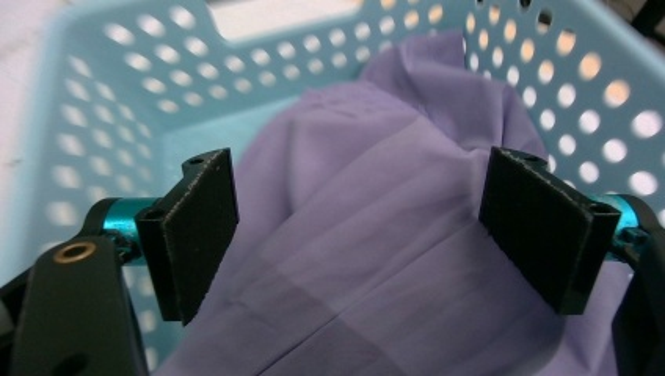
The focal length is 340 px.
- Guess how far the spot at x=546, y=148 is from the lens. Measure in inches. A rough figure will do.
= 8
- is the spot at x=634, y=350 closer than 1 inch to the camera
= no
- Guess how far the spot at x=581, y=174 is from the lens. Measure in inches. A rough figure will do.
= 7
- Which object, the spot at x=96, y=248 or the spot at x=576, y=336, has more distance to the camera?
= spot at x=576, y=336
